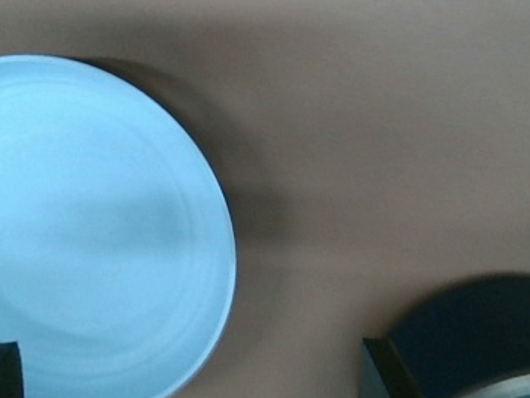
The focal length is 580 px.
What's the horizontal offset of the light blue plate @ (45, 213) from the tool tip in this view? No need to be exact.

89 millimetres left

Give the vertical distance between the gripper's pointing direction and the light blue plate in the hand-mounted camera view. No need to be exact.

2 millimetres up

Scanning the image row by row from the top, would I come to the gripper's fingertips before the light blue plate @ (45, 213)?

no

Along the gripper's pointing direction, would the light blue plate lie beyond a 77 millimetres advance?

yes

